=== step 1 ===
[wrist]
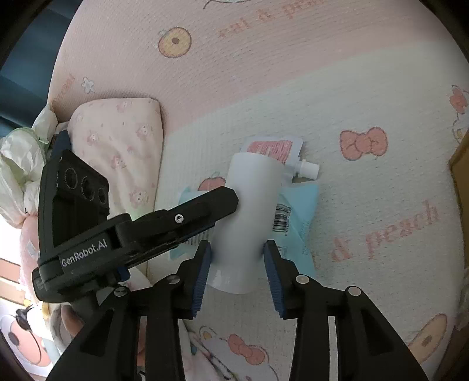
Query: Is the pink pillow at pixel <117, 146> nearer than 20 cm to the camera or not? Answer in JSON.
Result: {"result": false}
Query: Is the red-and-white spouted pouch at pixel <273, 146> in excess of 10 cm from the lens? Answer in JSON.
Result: {"result": true}
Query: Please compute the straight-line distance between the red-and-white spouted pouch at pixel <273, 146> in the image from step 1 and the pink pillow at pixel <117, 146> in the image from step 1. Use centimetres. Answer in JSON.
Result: {"result_cm": 32.5}
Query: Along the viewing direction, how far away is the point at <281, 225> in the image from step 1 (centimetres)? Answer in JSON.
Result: {"result_cm": 14.3}
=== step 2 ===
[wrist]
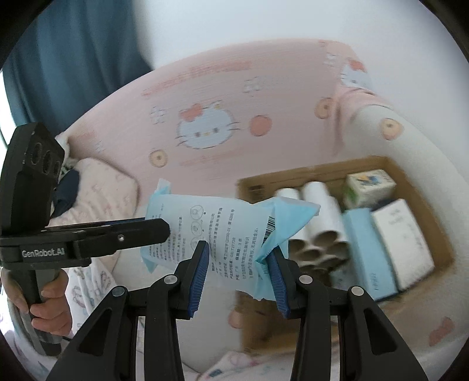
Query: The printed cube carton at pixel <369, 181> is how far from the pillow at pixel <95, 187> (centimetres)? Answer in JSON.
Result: {"result_cm": 76.3}
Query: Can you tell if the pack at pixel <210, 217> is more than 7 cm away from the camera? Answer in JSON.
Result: {"result": true}
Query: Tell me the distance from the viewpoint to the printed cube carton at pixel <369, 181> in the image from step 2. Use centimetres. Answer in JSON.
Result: {"result_cm": 24.7}
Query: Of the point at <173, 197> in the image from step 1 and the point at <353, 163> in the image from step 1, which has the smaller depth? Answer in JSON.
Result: {"result": "point at <353, 163> in the image from step 1"}
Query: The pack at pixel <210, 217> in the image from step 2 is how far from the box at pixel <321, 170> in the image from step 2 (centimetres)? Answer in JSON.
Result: {"result_cm": 21.9}
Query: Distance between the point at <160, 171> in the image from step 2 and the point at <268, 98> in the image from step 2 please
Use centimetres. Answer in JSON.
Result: {"result_cm": 43.9}
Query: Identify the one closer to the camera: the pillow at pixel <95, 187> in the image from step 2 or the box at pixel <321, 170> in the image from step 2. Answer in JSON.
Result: {"result": "box"}
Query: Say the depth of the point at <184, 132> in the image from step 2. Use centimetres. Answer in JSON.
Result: {"result_cm": 53.4}
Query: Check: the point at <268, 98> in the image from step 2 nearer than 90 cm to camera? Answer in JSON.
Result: {"result": true}
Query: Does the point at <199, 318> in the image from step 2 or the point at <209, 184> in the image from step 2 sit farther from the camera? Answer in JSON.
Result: {"result": "point at <209, 184> in the image from step 2"}
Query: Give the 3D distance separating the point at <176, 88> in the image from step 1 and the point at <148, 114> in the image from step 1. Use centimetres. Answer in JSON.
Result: {"result_cm": 8.5}
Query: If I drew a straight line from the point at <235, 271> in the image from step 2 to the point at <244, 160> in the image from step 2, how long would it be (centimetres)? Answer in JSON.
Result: {"result_cm": 50.2}
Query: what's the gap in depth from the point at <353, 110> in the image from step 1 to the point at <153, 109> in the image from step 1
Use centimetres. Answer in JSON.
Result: {"result_cm": 16.7}
